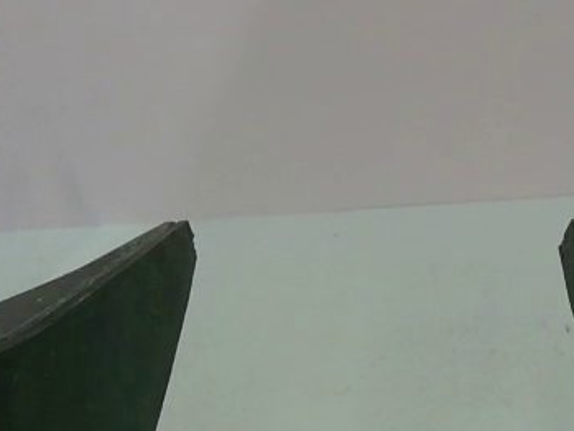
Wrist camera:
Range to the point at 132,313? No need to be exact. Reply in plain English.
Roughly 12 cm.
From where this photo was taken, how far away is the point at 240,158? No need to be exact. Reply in plain English.
About 82 cm from the camera.
Which is closer: the point at 196,407, the point at 507,170? Reply in plain English.
Going with the point at 196,407.
I want to know how far the point at 140,145 is from the point at 240,158. No need to be exact. Reply in plain English.
Close to 13 cm.
